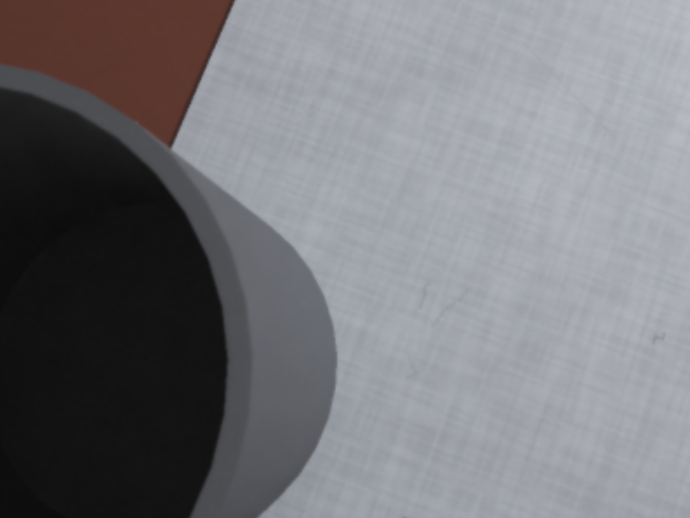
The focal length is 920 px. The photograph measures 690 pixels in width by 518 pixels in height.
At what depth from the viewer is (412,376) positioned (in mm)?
216

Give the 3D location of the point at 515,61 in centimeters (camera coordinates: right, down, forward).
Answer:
(4.2, -4.8, 22.2)

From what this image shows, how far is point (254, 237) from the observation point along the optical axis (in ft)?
0.490

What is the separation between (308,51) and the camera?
0.227 meters

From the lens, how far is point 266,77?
227mm

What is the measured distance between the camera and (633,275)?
0.701ft

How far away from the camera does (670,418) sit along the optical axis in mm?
210

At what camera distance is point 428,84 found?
0.223 m

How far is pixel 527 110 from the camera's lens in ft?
0.722

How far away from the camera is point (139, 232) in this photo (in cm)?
22.2
